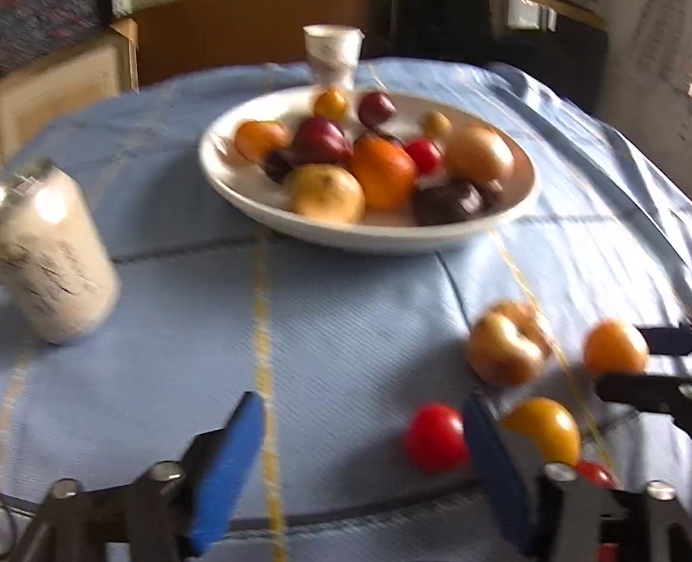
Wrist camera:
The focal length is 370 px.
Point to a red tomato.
<435, 438>
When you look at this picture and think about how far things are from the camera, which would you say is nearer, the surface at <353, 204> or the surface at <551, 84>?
The closer one is the surface at <353, 204>.
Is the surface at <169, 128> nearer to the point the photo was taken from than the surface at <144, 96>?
Yep.
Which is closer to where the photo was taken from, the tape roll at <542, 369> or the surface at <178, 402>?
There isn't a tape roll in this view.
